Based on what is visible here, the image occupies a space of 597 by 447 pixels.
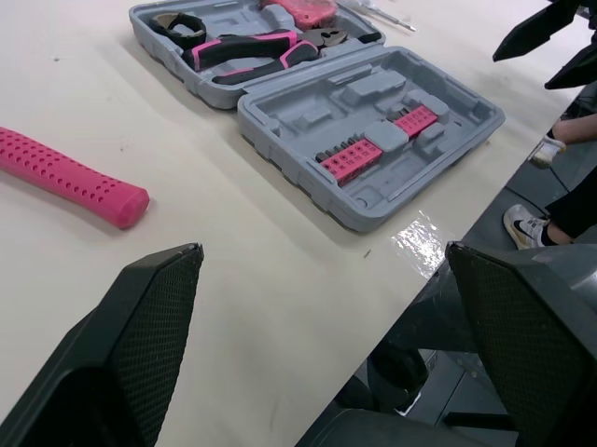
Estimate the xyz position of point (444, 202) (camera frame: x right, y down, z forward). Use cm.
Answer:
(9.9, -1.2, 23.9)

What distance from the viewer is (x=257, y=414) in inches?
5.63

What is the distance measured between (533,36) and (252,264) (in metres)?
0.34

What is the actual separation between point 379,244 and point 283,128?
9.8 centimetres

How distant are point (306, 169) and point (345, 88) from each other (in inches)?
4.32

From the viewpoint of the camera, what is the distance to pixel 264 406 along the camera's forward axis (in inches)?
5.72

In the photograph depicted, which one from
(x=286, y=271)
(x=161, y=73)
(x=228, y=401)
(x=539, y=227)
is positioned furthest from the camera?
(x=539, y=227)

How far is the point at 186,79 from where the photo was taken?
0.828 feet

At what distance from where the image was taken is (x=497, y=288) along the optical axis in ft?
0.25

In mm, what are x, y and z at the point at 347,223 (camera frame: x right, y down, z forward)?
(29, 1, 202)

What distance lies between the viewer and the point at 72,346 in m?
0.06

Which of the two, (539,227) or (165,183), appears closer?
(165,183)

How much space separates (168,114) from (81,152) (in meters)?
0.06

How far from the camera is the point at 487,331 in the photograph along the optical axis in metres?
0.08

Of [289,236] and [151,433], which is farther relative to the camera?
[289,236]

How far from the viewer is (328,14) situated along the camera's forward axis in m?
0.34

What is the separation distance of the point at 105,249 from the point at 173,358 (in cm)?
11.3

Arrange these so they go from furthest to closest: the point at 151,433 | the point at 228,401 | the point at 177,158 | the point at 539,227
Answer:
the point at 539,227
the point at 177,158
the point at 228,401
the point at 151,433

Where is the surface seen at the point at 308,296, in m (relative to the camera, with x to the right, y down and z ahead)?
(0.007, 0.037, 0.178)

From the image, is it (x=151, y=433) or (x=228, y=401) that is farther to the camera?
(x=228, y=401)

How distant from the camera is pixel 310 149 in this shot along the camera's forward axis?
23.7 cm

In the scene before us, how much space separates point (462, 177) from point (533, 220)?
3.787ft

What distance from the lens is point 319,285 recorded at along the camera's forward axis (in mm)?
183
